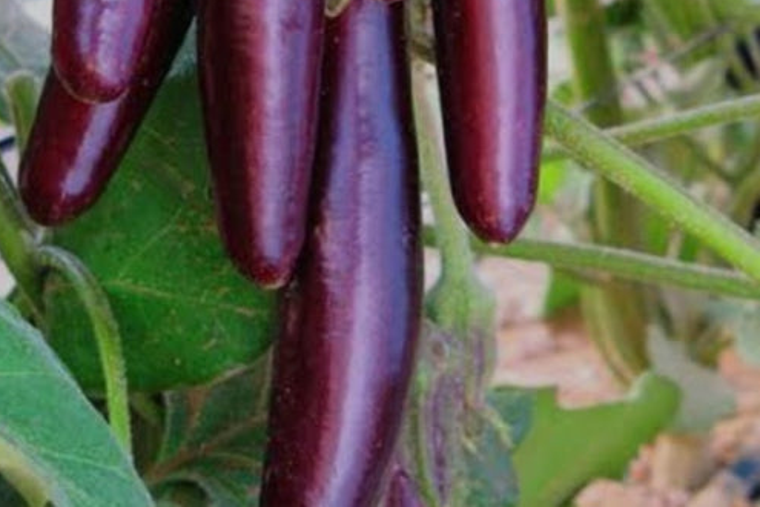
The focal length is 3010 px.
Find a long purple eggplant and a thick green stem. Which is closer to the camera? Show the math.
Long purple eggplant: pixel (263, 29), depth ≈ 84.4 cm
Thick green stem: pixel (627, 266), depth ≈ 109.2 cm
Compare the depths: 84.4 < 109.2
Answer: long purple eggplant
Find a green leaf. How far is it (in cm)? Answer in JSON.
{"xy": [161, 263], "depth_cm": 99.3}
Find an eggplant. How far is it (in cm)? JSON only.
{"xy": [489, 31], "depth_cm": 84.7}
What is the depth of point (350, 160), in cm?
87.6
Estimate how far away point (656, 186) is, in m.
0.933
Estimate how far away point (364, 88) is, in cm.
87.8
